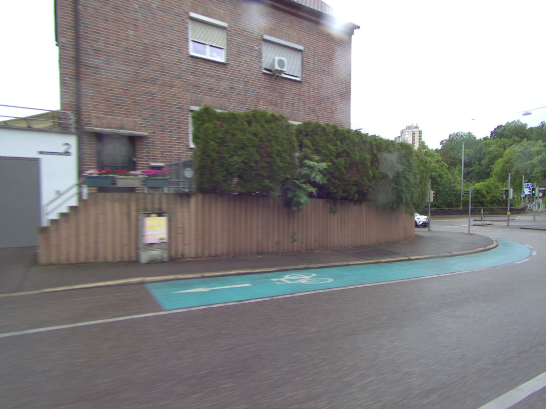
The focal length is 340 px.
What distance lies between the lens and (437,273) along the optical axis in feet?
26.1

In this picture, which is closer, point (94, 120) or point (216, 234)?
point (216, 234)

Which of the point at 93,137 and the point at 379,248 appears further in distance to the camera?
the point at 379,248

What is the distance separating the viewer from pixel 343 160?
1040cm

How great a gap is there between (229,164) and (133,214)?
2527 millimetres

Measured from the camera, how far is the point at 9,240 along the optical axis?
8397 mm

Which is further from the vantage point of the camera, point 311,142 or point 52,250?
point 311,142

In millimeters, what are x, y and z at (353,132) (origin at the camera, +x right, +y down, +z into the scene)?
(2603, -2239, 10810)

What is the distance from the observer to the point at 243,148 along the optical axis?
8.65 metres

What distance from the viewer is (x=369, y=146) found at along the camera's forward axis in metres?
11.2

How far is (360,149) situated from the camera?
1082 cm

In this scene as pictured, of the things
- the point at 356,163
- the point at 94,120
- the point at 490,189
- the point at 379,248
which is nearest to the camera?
the point at 94,120

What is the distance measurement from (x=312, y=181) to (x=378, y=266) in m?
3.02

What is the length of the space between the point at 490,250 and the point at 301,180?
8681 millimetres

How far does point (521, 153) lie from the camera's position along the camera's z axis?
65609mm

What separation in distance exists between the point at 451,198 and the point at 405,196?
38.3 m

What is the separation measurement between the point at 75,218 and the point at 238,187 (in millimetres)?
3710

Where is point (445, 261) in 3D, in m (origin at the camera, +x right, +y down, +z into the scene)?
(5.12, 1.63, 9.86)

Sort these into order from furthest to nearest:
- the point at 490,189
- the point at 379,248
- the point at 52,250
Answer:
the point at 490,189 > the point at 379,248 > the point at 52,250

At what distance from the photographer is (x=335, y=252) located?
10551 millimetres

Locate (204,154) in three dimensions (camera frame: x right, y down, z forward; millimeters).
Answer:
(-1673, -1167, 8283)

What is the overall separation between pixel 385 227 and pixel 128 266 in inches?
382

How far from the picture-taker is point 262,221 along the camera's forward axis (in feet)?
31.6
